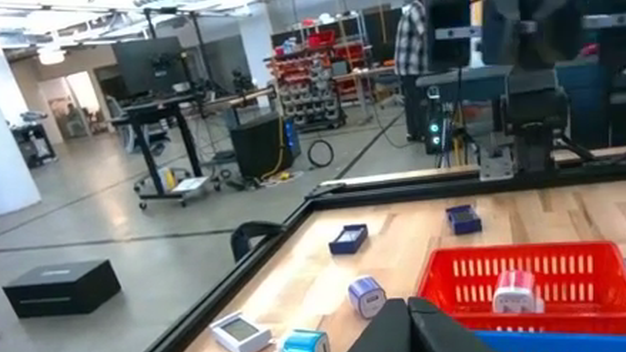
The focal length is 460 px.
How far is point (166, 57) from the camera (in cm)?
354.1
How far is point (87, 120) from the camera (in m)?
5.16
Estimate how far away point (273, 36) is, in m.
4.80
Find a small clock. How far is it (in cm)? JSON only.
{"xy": [241, 337], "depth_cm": 43.0}
